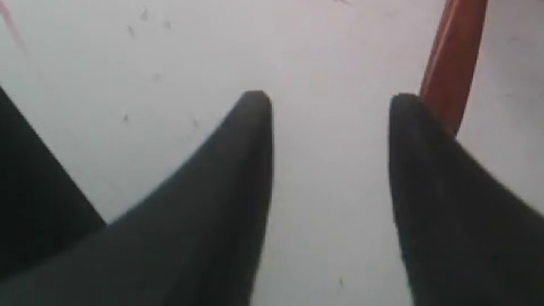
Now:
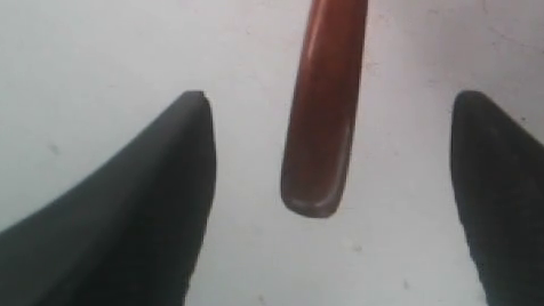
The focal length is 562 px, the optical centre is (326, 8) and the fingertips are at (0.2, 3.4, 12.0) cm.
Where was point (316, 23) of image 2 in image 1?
[450, 3]
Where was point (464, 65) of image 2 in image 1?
[535, 84]
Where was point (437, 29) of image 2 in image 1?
[515, 52]
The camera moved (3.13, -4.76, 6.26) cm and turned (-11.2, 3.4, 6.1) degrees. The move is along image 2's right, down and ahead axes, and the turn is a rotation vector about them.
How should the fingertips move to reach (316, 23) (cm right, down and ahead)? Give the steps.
Same point in image 1: (450, 3)
Lens distortion: small
With the camera's turn undone = (450, 3) rotated by (11.2, -3.4, -6.1) degrees = (411, -119)
Parallax in y = -119 - 23 = -142 px
Pixels from centre = -119 - 8 = -127 px
Depth = (focal length * move down - pixels from centre * move ahead) / parallax = (562 * (-4.76) - (-127) * 6.26) / (-142) = (-2675.12 - (-795.02)) / (-142) = -1880.1 / (-142) = 13.2 cm
Right of the camera = (x - centre x) * depth / focal length = (316 - 326) * 13.2 / 562 = -0.2 cm
Down from the camera = (y - centre y) * depth / focal length = (23 - 8) * 13.2 / 562 = 0.4 cm
From the fingertips = (right, down, depth) - fingertips = (-0.2, 0.4, 13.2) - (0.2, 3.4, 12.0) = (-0.4, -3.0, 1.2) cm
If I closed now, would that point be between the fingertips? no
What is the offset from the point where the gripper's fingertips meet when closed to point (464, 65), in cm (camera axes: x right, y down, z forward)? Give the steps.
Same point in image 1: (535, 84)
Lens distortion: small
With the camera's turn undone = (535, 84) rotated by (11.2, -3.4, -6.1) degrees = (498, -47)
Parallax in y = -47 - 65 = -112 px
Pixels from centre = -47 - 8 = -55 px
Depth = (focal length * move down - pixels from centre * move ahead) / parallax = (562 * (-4.76) - (-55) * 6.26) / (-112) = (-2675.12 - (-344.3)) / (-112) = -2330.82 / (-112) = 20.8 cm
Right of the camera = (x - centre x) * depth / focal length = (464 - 326) * 20.8 / 562 = 5.1 cm
Down from the camera = (y - centre y) * depth / focal length = (65 - 8) * 20.8 / 562 = 2.1 cm
From the fingertips = (right, down, depth) - fingertips = (5.1, 2.1, 20.8) - (0.2, 3.4, 12.0) = (4.9, -1.3, 8.8) cm
If I closed now, would that point be between the fingertips? no
